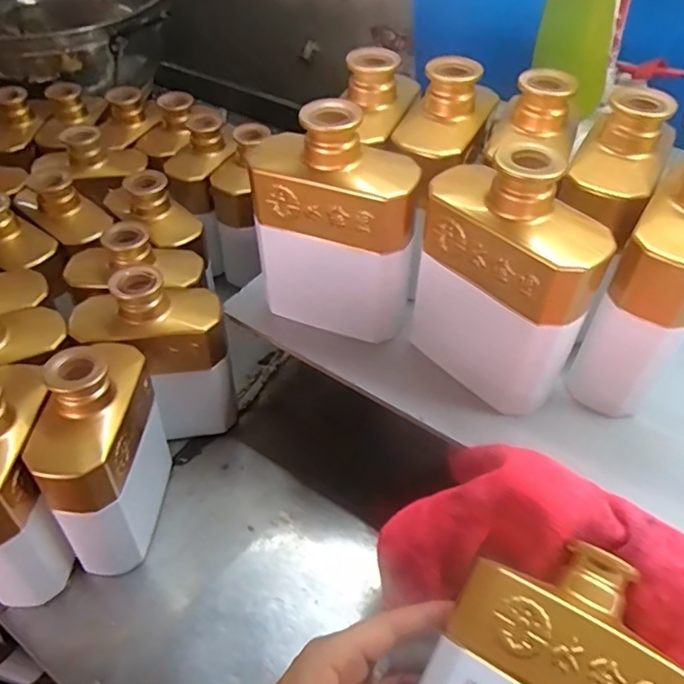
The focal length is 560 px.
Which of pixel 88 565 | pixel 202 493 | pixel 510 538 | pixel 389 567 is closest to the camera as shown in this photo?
pixel 510 538

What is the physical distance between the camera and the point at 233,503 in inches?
18.17

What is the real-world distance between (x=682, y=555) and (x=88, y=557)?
0.385m

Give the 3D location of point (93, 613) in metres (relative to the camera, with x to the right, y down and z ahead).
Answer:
(-0.180, 0.196, 0.405)

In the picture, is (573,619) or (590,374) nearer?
(573,619)

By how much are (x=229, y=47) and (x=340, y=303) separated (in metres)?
0.732

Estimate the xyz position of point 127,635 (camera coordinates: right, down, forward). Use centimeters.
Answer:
(-15.0, 20.4, 39.0)

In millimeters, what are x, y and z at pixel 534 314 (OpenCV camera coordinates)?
(108, -15, 316)

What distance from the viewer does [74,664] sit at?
0.381m

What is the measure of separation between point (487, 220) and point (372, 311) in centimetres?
12.8

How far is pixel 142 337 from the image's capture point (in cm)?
42.0

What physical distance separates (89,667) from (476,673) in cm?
26.4

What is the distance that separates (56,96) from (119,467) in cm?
44.2

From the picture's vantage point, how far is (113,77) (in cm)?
67.0

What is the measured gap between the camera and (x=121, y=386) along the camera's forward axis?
14.61 inches

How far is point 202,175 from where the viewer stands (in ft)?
1.865

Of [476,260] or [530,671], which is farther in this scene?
[476,260]

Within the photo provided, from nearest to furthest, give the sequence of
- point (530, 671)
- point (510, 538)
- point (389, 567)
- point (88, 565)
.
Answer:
point (530, 671) → point (510, 538) → point (389, 567) → point (88, 565)

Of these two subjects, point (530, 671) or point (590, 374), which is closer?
point (530, 671)

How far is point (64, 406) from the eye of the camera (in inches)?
13.71

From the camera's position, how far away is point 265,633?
0.395 metres

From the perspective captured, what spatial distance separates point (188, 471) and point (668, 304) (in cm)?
38.2

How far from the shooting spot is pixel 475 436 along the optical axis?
1.270 feet
